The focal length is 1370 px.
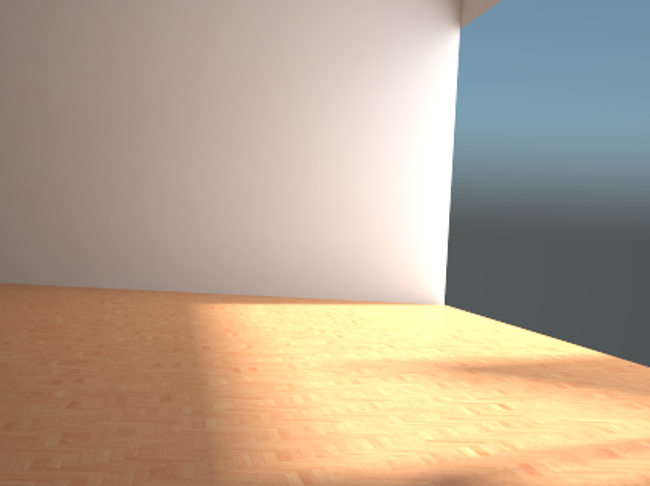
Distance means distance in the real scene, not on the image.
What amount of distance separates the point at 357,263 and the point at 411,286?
742mm

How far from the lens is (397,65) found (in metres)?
17.1

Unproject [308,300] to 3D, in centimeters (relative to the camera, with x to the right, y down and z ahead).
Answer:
(-21, 69, 1655)

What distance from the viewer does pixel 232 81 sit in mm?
16892

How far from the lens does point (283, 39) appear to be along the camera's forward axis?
667 inches

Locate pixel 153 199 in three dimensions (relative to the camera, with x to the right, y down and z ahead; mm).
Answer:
(-2105, -528, 16798)

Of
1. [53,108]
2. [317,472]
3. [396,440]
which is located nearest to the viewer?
[317,472]

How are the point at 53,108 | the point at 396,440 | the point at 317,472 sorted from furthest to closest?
the point at 53,108
the point at 396,440
the point at 317,472

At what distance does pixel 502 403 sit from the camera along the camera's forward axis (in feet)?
23.1

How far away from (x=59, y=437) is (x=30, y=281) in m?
11.8

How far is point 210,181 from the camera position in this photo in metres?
16.9

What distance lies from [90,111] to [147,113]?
692mm

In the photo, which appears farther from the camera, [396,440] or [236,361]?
[236,361]

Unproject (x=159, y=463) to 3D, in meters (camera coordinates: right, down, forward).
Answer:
(-0.57, 0.76, 4.71)

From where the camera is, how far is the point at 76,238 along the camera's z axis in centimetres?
1671

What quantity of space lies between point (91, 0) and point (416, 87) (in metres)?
4.12

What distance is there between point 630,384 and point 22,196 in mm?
10070

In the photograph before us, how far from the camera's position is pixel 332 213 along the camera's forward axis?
17.0m

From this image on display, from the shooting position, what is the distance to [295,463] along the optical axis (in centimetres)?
487

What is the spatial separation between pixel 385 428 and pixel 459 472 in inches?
41.5

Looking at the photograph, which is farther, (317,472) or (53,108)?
(53,108)

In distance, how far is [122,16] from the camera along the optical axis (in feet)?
54.9

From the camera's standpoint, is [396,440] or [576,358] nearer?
[396,440]
